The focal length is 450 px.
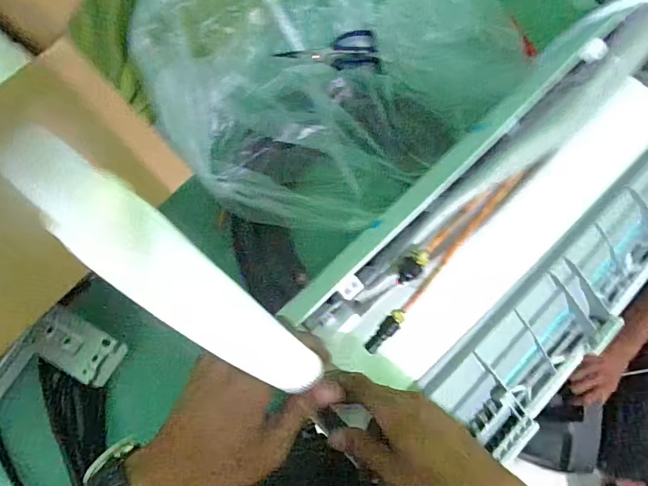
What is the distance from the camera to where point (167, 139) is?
61.5cm

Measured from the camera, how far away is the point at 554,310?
50.9 centimetres

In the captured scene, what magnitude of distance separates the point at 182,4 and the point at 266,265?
406 mm

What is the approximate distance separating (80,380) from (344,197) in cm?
42.9

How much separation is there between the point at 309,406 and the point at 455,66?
24.43 inches

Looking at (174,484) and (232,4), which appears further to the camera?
(232,4)

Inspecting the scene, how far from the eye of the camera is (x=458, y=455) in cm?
35.2

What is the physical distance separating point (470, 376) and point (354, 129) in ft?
1.242

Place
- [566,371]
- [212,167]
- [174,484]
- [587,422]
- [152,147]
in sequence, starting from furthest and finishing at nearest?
[587,422] → [212,167] → [566,371] → [152,147] → [174,484]

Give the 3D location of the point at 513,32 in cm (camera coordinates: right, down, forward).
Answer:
(30.0, -33.4, 71.8)

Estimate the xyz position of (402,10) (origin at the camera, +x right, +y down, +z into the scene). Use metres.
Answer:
(0.129, -0.381, 0.736)

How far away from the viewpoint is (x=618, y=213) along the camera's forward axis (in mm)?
540

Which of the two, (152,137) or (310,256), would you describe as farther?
(310,256)

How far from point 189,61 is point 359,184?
0.302m

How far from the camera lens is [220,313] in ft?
0.634

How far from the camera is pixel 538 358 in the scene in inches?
20.00

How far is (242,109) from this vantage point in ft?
2.098

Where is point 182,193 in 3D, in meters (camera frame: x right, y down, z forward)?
(-0.197, -0.069, 0.624)

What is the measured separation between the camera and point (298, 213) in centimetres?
65.6

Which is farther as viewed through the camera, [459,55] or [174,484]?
[459,55]

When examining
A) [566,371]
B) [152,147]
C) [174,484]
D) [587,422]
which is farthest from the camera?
[587,422]

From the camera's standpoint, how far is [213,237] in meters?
0.654

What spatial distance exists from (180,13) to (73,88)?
1.027 ft
